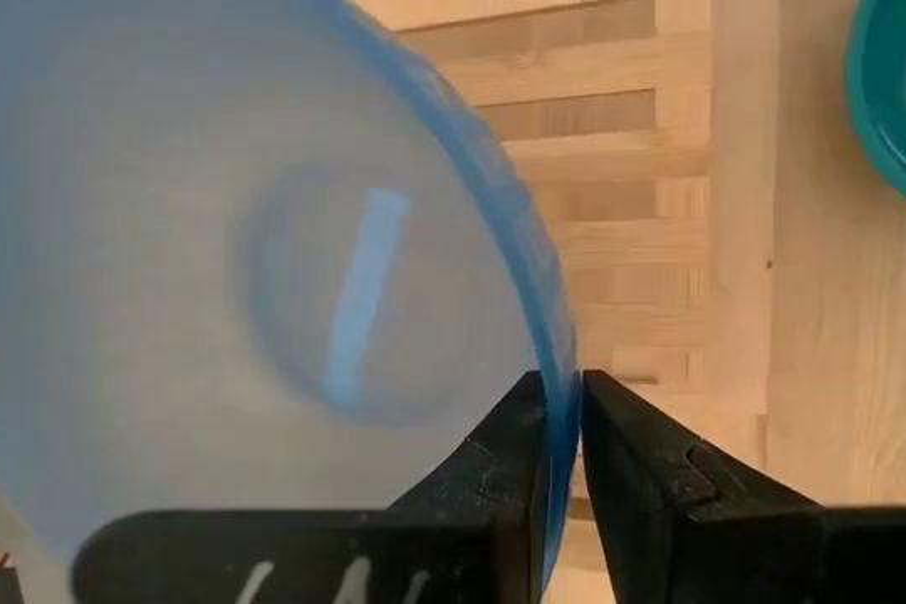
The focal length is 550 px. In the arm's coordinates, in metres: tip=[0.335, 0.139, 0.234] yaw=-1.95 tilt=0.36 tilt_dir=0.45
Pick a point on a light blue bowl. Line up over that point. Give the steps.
Light blue bowl: pixel (234, 286)
Where the gripper would land: (611, 344)
Offset right in the picture: about -0.110 m
Offset up in the picture: about 0.020 m
Picture right, in the arm's axes = (cos(yaw), sin(yaw)) = (cos(-1.95), sin(-1.95)) = (-0.370, -0.929)
Picture up, in the arm's axes = (-sin(yaw), cos(yaw)) = (0.929, -0.370)
Move = offset right * picture right + offset up * picture up = -0.110 * (-0.370, -0.929) + 0.020 * (0.929, -0.370) = (0.059, 0.095) m
Goal = tip + move = (0.335, 0.139) + (0.059, 0.095) = (0.394, 0.234) m
Length of the move = sqrt(0.059^2 + 0.095^2) = 0.112 m
Lined up before moving (within 0.02 m)? 0.112 >= 0.02, so no
